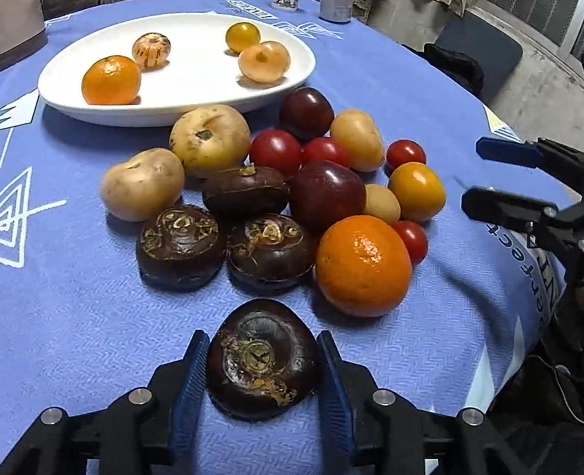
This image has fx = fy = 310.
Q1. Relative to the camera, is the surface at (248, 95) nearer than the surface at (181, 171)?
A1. no

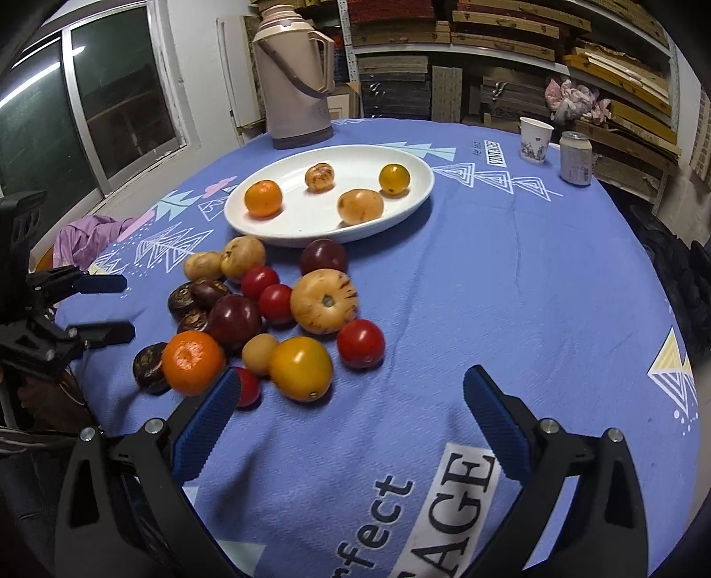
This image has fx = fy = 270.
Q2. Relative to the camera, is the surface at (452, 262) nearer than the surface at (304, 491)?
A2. no

